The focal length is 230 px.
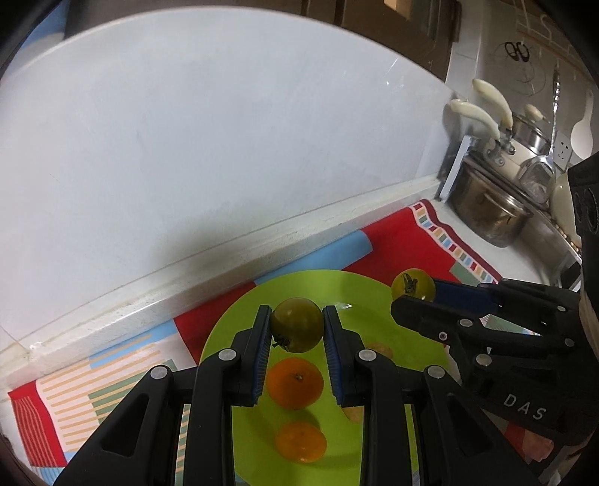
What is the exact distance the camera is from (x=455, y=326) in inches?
3.33

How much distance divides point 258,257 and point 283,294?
1.62 inches

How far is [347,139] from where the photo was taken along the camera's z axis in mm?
198

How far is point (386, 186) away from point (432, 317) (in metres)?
0.248

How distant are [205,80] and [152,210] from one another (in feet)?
0.294

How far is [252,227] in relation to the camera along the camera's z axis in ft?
0.660

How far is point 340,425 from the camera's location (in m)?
0.140

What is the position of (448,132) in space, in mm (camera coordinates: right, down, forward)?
(287, -230, 322)

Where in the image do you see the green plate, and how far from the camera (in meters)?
[240,322], 0.185 meters

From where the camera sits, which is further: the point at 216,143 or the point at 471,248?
the point at 471,248

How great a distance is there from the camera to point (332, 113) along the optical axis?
0.546ft

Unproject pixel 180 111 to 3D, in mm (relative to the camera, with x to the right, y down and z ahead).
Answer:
(-67, -82, 101)

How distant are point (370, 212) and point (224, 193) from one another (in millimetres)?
193

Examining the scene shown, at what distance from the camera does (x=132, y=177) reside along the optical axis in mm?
108

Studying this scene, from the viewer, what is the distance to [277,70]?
116mm

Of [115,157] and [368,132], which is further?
[368,132]

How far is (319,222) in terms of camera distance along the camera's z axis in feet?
0.803

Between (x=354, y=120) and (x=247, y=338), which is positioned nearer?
(x=247, y=338)
